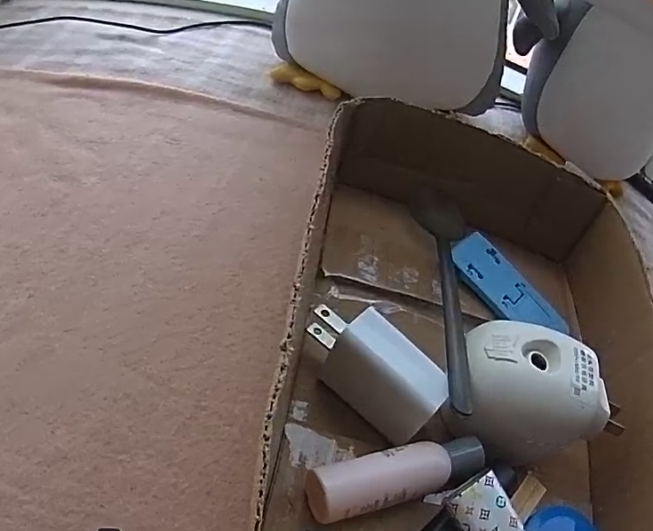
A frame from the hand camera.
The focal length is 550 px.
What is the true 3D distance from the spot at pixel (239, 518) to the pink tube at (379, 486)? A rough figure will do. 0.05 m
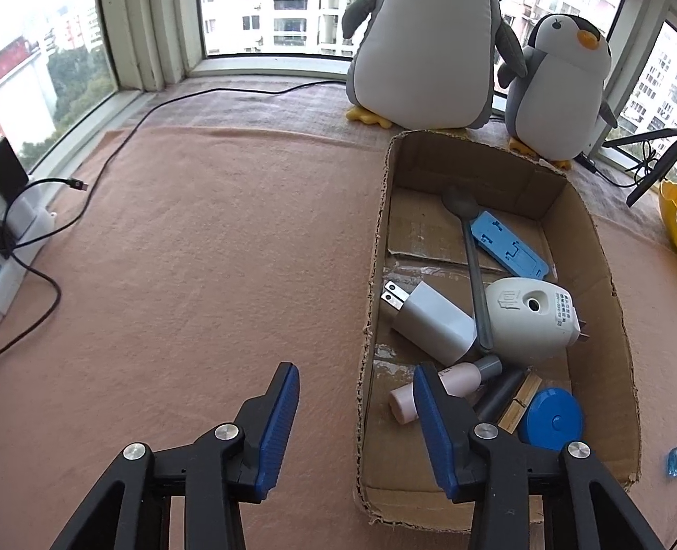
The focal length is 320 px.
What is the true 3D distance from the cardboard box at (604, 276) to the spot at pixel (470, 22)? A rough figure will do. 0.28 m
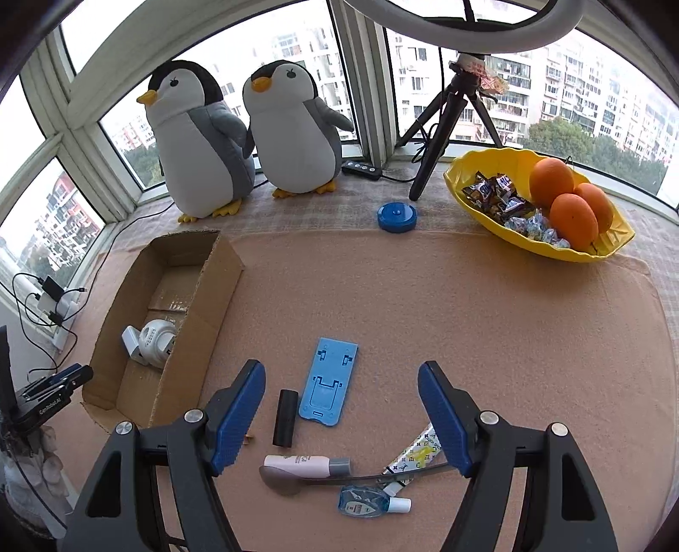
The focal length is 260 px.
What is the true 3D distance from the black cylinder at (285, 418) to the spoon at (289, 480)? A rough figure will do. 0.05 m
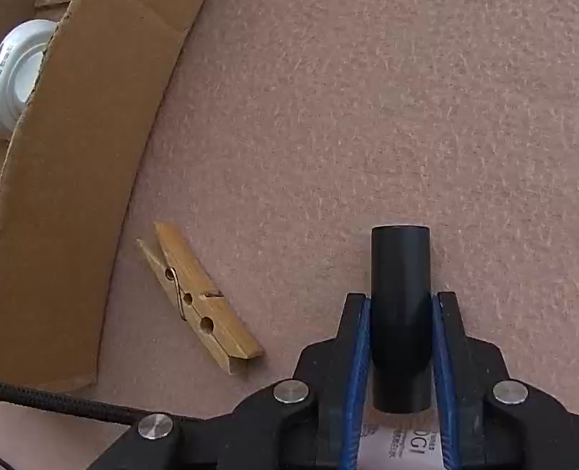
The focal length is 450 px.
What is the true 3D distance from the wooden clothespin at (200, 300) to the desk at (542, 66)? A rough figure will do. 0.13 m
